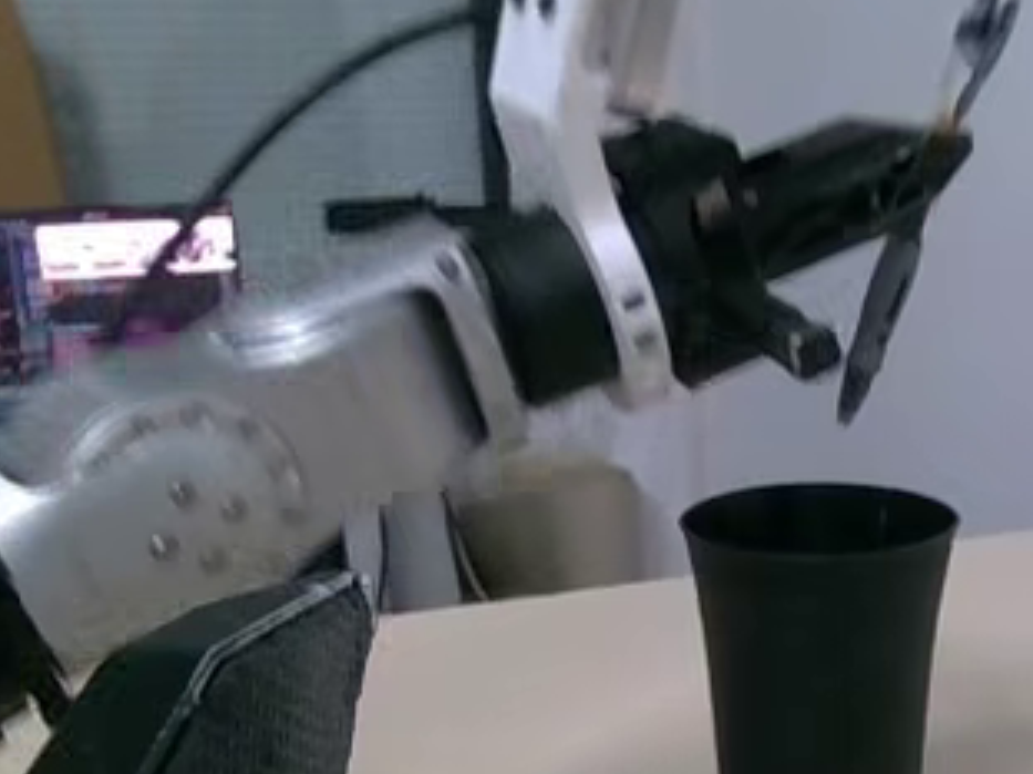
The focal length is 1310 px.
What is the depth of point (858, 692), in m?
0.368
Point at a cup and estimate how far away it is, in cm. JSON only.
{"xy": [855, 695], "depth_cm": 36.8}
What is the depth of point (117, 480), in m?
0.249
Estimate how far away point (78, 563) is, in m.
0.247
